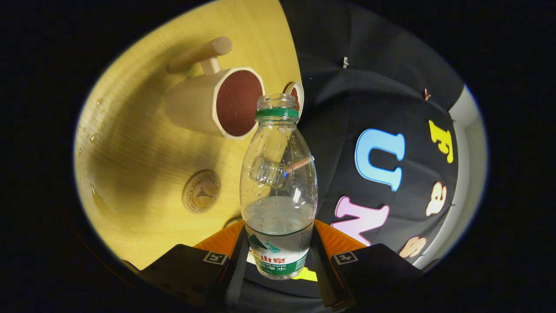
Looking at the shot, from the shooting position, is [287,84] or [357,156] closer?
[287,84]

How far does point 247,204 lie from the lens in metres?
0.099

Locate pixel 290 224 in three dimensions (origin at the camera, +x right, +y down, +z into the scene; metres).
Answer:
(0.006, 0.052, 0.094)

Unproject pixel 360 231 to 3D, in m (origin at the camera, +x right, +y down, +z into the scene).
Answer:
(0.358, 0.361, 0.505)

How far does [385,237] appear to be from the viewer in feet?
1.514

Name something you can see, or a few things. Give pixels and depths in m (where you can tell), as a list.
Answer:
- pale cup [217, 102]
- clear plastic bottle [278, 187]
- black booth cloth [378, 130]: 0.590 m
- small round wooden coaster [201, 191]: 0.234 m
- wooden table [143, 143]

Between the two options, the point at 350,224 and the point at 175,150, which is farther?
the point at 350,224

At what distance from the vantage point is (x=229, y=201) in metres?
0.312

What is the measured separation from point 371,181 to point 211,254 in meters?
0.660

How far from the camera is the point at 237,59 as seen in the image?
0.707 ft

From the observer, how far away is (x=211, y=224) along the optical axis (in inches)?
10.30

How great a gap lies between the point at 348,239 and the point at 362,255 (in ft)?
0.102

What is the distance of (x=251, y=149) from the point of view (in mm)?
99

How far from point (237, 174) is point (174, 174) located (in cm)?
16.0

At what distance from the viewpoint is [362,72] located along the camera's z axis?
63.9 cm

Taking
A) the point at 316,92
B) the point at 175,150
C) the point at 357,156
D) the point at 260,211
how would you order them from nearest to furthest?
the point at 260,211
the point at 175,150
the point at 357,156
the point at 316,92

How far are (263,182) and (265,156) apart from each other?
20 millimetres

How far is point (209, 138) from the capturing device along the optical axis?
24.1cm
